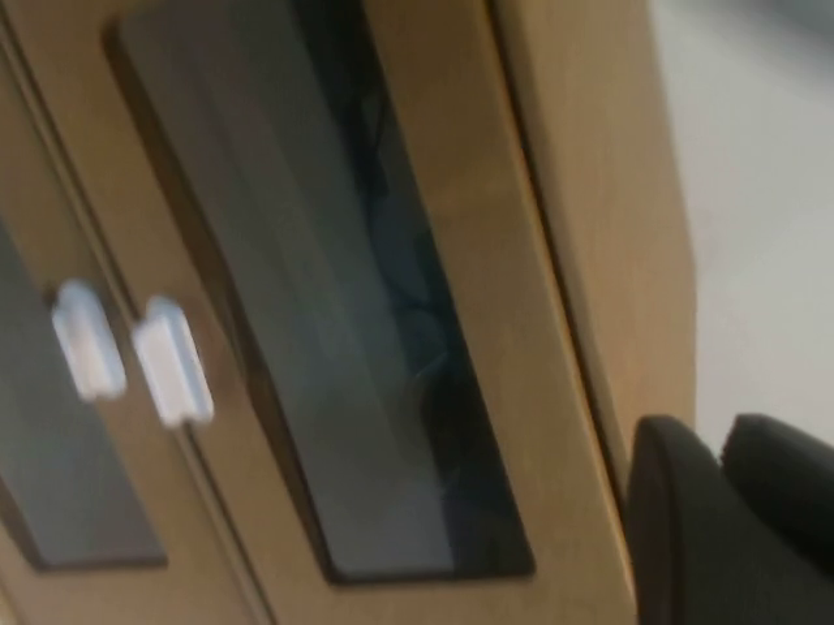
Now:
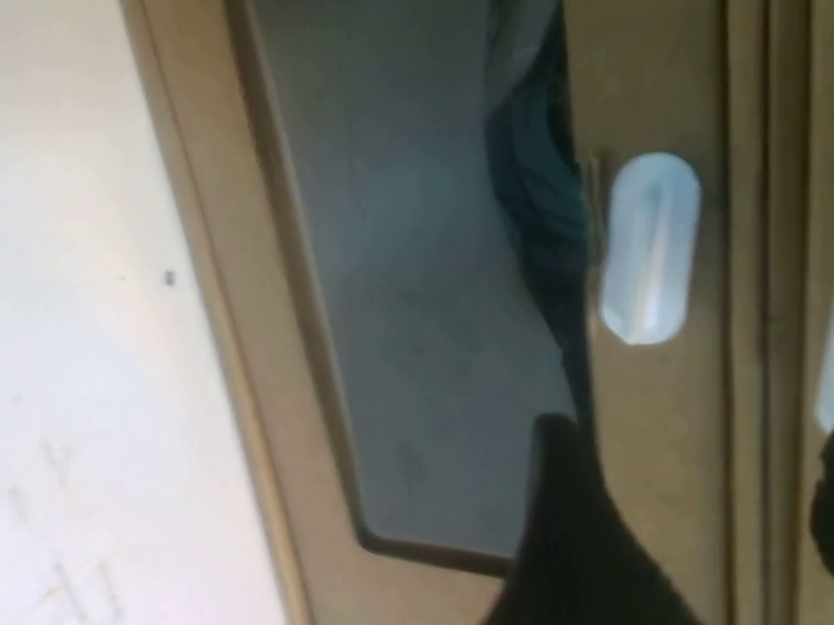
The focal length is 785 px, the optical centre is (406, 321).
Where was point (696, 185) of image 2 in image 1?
[92, 312]
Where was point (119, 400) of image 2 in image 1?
out of view
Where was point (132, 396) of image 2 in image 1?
out of view
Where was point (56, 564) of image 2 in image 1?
out of view
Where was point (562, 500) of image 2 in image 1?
on the gripper
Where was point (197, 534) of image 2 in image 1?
out of view
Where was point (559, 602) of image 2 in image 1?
on the gripper
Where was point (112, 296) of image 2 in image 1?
out of view
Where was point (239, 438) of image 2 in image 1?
out of view
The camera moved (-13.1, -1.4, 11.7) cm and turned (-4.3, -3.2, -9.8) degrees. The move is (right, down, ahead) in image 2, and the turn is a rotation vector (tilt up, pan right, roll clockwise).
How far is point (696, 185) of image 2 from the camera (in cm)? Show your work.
In image 1: (92, 312)
Lens distortion: small
With the camera's turn undone = (92, 312) rotated by (4.3, 3.2, 9.8) degrees = (151, 205)
Shift in x = 151 - 696 = -545 px
Pixels from centre = 151 - 406 = -255 px
Depth = (focal length * move right - pixels from centre * move ahead) / shift = (785 * (-13.1) - (-255) * 11.7) / (-545) = (-10283.5 - (-2983.5)) / (-545) = -7300 / (-545) = 13.4 cm
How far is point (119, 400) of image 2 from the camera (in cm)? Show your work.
In image 1: out of view, so can't triangulate
Depth ~ 19.6 cm
